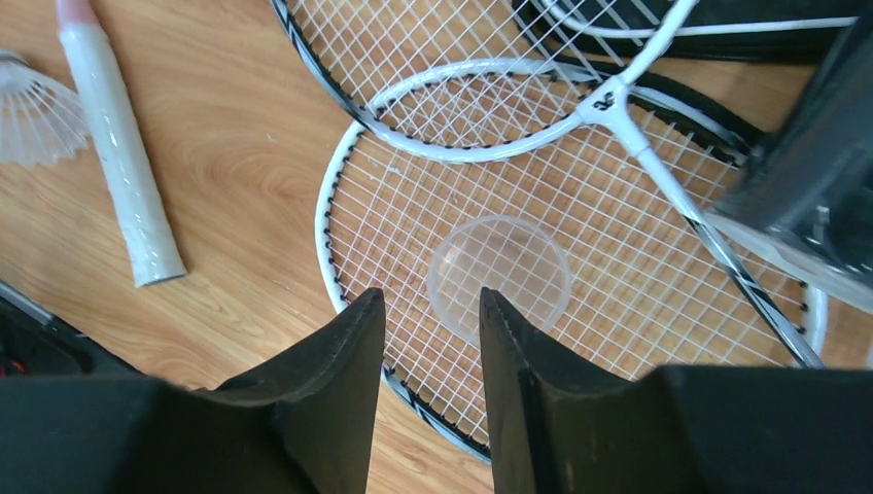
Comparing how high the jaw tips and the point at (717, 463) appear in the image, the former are higher.
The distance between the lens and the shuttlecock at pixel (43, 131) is 31.0 cm.
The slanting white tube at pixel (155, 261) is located 20.5 cm from the end effector's fingertips.
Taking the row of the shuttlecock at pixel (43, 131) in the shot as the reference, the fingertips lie below it.
